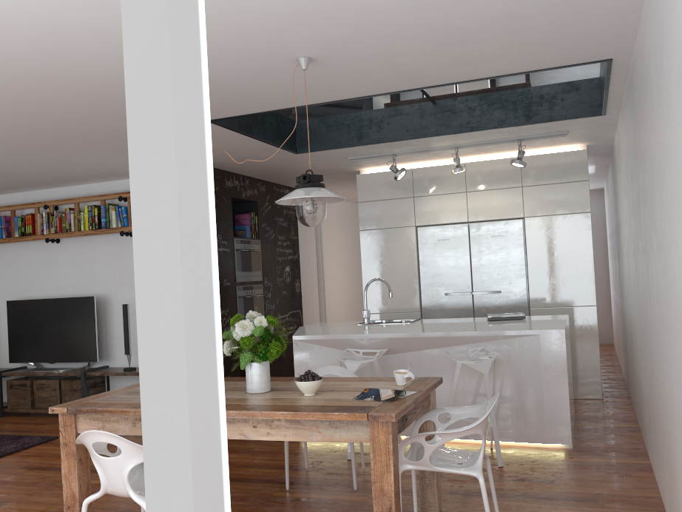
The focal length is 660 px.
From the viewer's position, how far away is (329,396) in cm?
332

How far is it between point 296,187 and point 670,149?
1785 millimetres

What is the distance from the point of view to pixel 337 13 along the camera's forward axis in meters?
2.94

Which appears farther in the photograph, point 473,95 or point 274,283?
point 274,283

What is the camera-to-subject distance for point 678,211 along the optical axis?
2278mm

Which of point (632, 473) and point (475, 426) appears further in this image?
point (632, 473)

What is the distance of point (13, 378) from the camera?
767 centimetres

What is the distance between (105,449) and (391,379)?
5.06 ft

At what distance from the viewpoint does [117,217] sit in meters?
6.99

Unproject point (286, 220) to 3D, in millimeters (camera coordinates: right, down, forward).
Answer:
(-676, -446, 8194)

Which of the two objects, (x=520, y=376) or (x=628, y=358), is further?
(x=628, y=358)

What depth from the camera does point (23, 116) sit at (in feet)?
14.4

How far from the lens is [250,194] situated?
24.1 ft

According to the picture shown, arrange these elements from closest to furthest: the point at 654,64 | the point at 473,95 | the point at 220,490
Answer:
the point at 220,490 < the point at 654,64 < the point at 473,95

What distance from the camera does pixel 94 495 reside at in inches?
121

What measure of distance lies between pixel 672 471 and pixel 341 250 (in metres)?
7.20

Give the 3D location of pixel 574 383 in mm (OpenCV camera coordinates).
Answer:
(2296, 1255, 6395)

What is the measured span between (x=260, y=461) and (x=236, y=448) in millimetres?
477

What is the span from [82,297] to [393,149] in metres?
3.68

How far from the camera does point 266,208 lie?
25.3ft

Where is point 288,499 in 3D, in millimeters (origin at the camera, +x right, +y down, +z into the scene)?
(-322, 1480, 3988)

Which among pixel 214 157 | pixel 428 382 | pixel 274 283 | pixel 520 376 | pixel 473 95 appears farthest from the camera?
pixel 274 283

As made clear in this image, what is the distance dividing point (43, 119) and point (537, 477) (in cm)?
401
